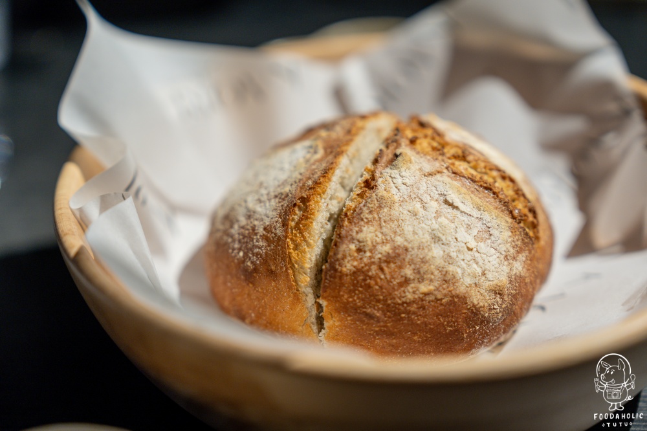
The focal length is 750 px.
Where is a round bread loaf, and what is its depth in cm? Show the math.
Pixel: (382, 239)
Endpoints: (208, 239), (550, 239)
Span in the image = 550 - 208 = 342 px
Physical span ≈ 12.5 cm
Depth = focal length × physical span / span in the image = 750 × 12.5 / 342 = 27.4 cm
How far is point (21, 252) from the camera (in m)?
0.349
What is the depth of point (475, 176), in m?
0.287
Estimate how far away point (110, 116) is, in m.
0.328
